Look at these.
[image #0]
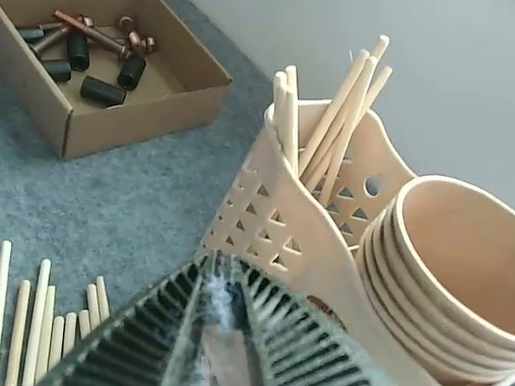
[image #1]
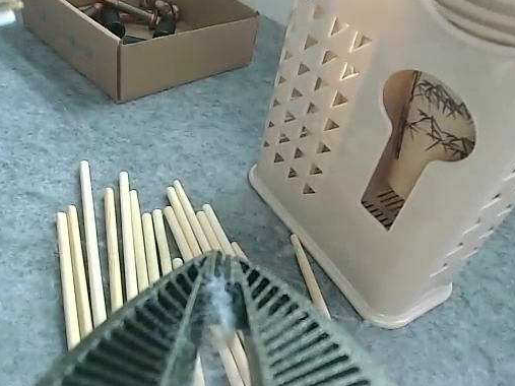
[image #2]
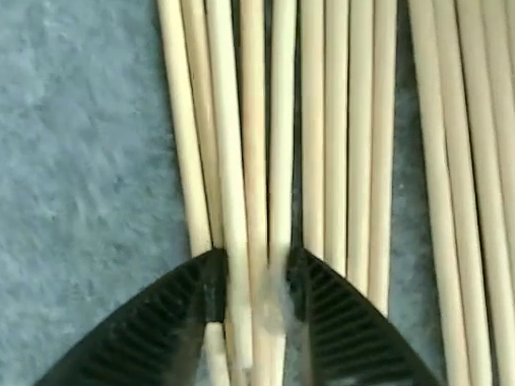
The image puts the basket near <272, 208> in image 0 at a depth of 21.4 centimetres.
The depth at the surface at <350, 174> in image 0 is 26.3 centimetres.
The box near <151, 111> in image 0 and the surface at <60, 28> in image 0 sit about 12.9 centimetres from each other.
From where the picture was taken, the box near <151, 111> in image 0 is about 35.3 centimetres away.
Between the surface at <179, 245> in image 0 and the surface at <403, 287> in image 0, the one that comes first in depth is the surface at <403, 287> in image 0.
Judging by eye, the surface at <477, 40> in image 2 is 11.5 centimetres from the camera.
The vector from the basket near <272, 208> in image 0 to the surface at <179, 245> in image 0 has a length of 14.0 centimetres.
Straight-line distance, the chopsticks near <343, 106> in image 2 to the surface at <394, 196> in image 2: 2.9 centimetres.
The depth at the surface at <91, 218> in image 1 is 25.9 centimetres.
